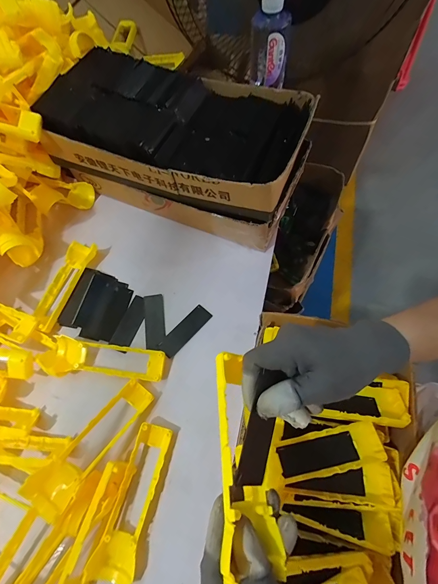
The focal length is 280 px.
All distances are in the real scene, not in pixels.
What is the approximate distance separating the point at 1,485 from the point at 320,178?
2.946 feet

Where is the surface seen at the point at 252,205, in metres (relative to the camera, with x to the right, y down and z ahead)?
(0.048, -0.123, 0.405)

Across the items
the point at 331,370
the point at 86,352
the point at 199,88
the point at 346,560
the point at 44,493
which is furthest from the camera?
the point at 199,88

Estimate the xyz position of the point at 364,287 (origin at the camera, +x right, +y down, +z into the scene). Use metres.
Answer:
(0.703, -0.020, 1.367)

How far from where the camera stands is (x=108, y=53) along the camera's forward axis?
504 mm

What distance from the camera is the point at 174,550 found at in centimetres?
33.9

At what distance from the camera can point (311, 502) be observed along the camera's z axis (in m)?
0.31

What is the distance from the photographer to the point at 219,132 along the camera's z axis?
0.44m

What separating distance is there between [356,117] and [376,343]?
1.56 meters

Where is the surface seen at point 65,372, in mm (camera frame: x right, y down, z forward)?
(-217, 113, 400)

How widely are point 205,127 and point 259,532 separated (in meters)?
0.49

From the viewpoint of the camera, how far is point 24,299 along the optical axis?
48.4cm

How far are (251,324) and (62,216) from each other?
1.372ft

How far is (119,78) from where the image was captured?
462mm

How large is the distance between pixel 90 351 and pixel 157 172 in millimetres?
283

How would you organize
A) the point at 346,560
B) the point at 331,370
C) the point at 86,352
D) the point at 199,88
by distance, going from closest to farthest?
the point at 331,370, the point at 346,560, the point at 86,352, the point at 199,88

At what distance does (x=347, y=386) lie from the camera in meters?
0.23

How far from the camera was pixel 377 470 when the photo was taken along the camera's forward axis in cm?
33.0

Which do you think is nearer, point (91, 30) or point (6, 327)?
point (6, 327)

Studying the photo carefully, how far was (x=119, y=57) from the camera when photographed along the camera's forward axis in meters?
0.50

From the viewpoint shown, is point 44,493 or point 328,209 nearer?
point 44,493

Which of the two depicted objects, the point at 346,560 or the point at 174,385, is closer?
the point at 346,560

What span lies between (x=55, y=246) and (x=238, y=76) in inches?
21.00
